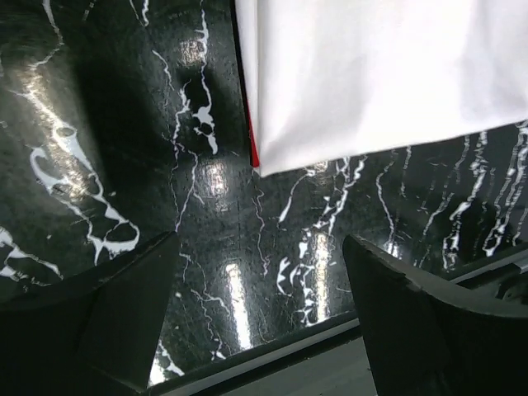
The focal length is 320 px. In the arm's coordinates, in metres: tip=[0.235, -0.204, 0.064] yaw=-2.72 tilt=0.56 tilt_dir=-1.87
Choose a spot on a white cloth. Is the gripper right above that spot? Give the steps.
White cloth: pixel (351, 77)
Spot straight below the gripper: (227, 195)
Gap right in the picture ≈ 0.062 m
Gap up in the picture ≈ 0.068 m
Picture right, in the arm's axes = (cos(yaw), sin(yaw)) = (cos(-2.72), sin(-2.72)) = (-0.912, -0.409)
Picture up, in the arm's axes = (-sin(yaw), cos(yaw)) = (0.409, -0.912)
Move = gap right × picture right + gap up × picture up = 0.062 × (-0.912, -0.409) + 0.068 × (0.409, -0.912) = (-0.029, -0.087) m
Target = tip + move = (0.235, -0.204) + (-0.029, -0.087) = (0.206, -0.291) m
Distance to move = √((-0.029)² + (-0.087)²) = 0.092 m
Lined up (within 0.02 m)? 0.092 ≥ 0.02, so no
